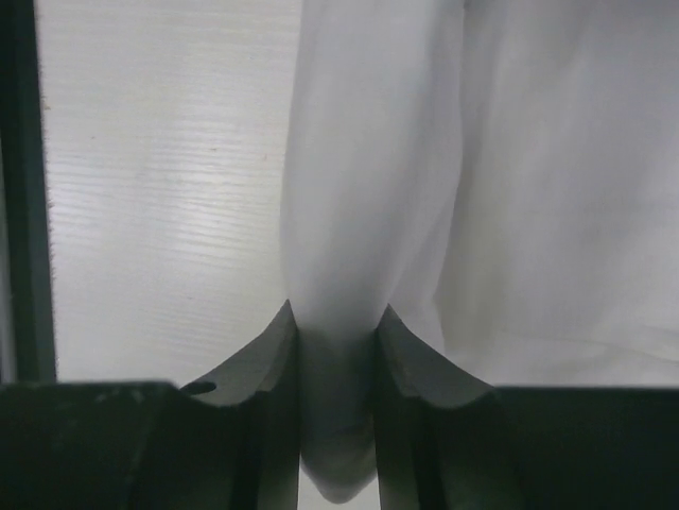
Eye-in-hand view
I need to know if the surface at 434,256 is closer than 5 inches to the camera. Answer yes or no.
No

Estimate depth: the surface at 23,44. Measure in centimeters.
17.8 centimeters

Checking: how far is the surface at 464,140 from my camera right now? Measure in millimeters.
176 millimeters

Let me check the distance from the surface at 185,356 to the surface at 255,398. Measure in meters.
0.166 meters

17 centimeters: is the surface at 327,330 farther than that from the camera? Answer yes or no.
No

